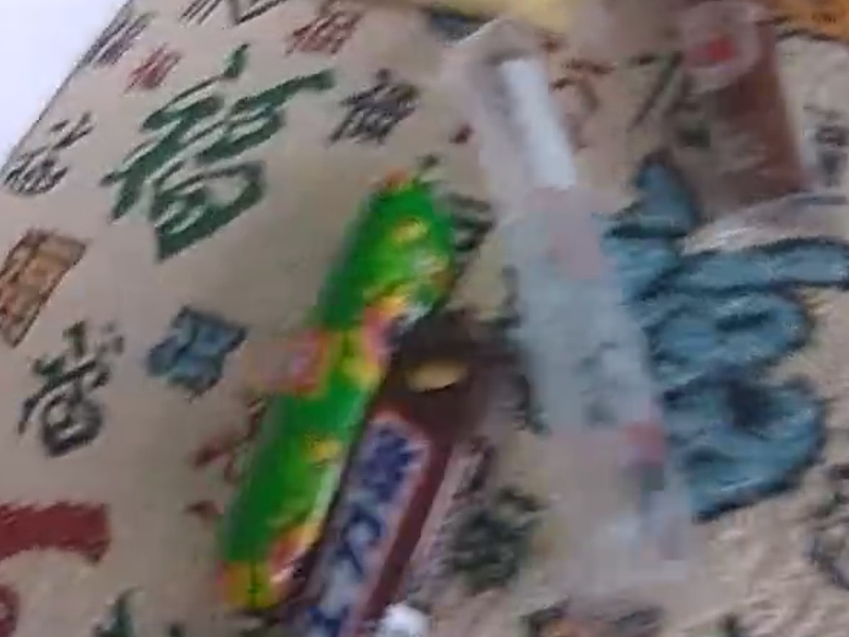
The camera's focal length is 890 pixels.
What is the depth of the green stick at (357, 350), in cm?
17.8
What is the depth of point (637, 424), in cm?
15.3
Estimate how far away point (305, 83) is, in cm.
23.3
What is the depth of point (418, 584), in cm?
15.3
